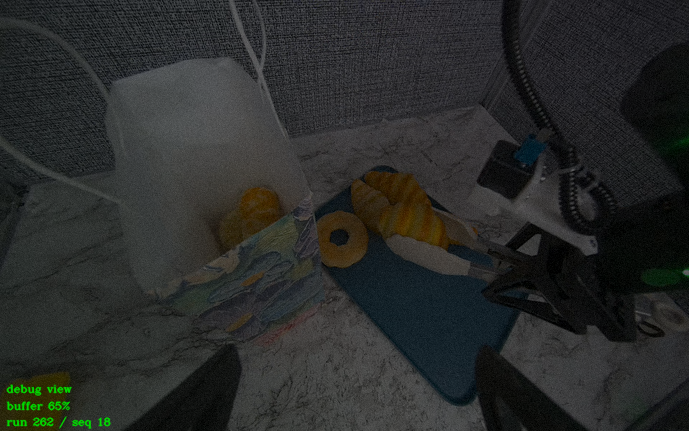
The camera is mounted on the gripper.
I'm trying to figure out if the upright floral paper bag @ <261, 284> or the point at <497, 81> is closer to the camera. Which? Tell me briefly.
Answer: Pretty sure it's the upright floral paper bag @ <261, 284>.
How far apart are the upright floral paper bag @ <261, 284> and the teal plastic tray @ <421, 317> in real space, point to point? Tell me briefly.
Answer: 28.2 cm
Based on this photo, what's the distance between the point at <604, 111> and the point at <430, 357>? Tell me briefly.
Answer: Around 64.3 cm, point to point.
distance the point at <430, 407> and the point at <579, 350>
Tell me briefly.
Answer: It comes to 27.9 cm.
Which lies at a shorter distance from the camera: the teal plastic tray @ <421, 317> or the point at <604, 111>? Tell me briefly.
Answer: The teal plastic tray @ <421, 317>, I think.
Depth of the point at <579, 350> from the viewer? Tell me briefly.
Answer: It's 39.9 cm away.
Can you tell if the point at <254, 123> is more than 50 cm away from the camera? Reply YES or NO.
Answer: NO.
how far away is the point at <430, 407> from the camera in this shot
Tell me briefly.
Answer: Looks like 34.0 cm.
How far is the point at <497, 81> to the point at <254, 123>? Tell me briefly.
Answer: It's about 76.4 cm.
